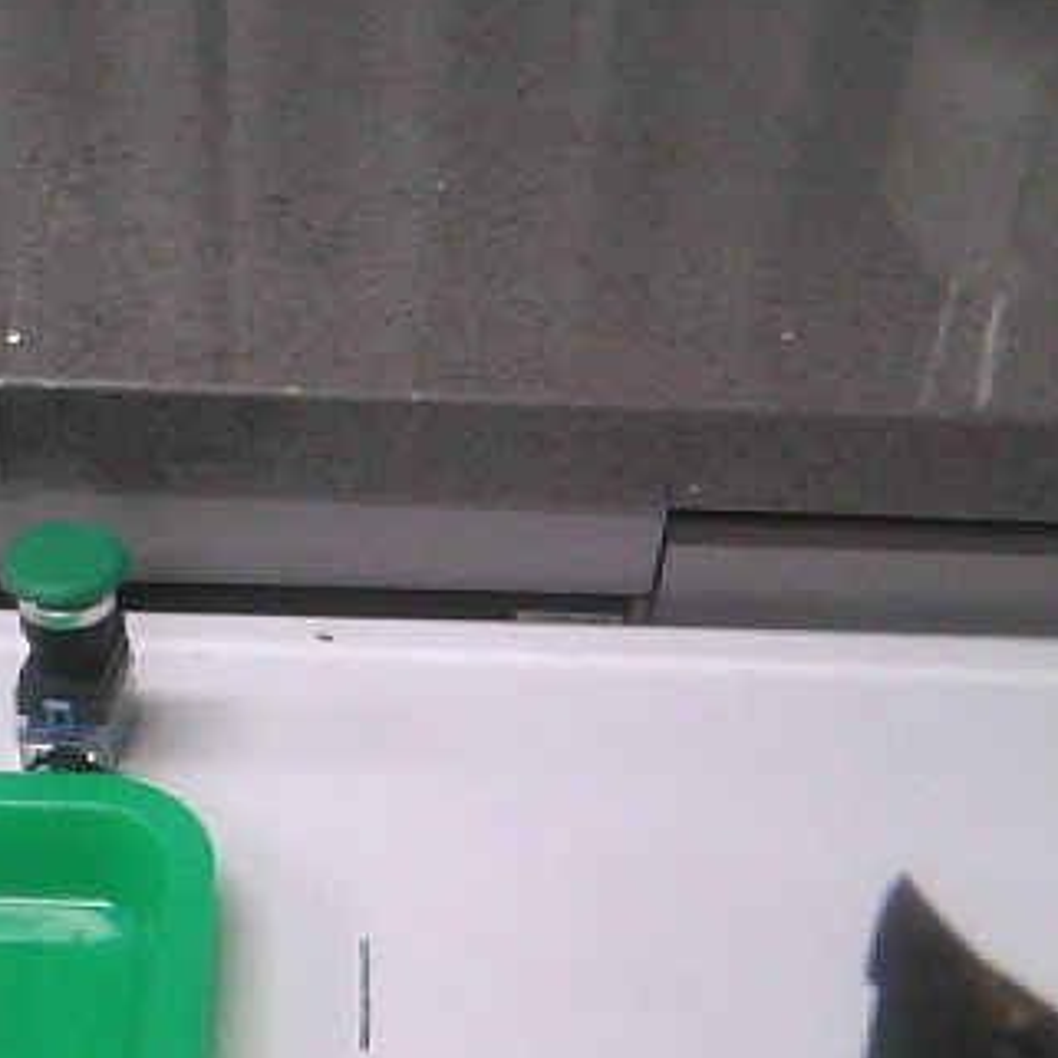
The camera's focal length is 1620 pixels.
* **the green button depth from viewpoint (mm):** 479
* **gripper opening for the green button (mm):** 37
